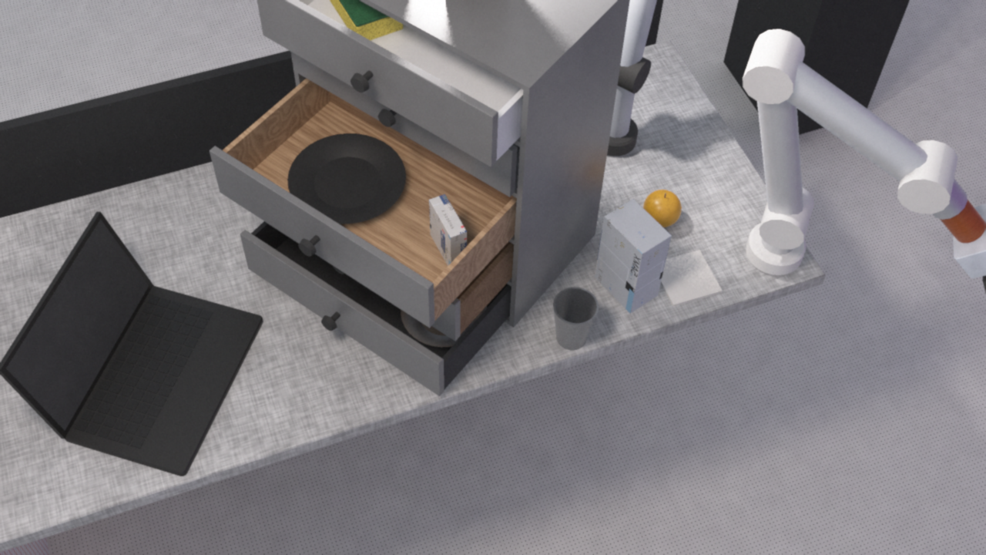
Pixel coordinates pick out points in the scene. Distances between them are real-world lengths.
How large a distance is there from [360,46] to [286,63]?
59.7cm

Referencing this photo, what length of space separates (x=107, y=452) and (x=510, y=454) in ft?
3.994

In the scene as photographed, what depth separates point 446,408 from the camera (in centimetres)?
296.7

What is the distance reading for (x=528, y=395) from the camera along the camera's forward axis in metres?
2.993

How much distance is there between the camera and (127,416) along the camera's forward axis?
74.80 inches

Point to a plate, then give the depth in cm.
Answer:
(348, 177), 189.7 cm

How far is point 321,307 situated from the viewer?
6.523ft

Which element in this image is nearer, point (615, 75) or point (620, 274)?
point (615, 75)

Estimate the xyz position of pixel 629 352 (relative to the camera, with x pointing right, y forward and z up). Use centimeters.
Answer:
(34.3, 307.2, -18.9)

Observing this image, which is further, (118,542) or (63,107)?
(118,542)

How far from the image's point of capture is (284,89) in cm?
224.0

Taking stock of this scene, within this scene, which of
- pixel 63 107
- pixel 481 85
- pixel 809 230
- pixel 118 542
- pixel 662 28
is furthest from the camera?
pixel 662 28

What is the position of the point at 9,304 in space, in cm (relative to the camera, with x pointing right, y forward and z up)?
(-80.2, 203.0, -4.5)

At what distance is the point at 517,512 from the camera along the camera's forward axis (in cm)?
281.4

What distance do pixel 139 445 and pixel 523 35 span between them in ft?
2.809

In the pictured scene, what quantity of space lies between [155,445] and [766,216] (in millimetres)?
1043

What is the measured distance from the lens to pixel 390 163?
6.249ft

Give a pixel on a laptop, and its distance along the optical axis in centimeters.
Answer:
(126,357), 196.3 centimeters

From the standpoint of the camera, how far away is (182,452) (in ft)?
6.128
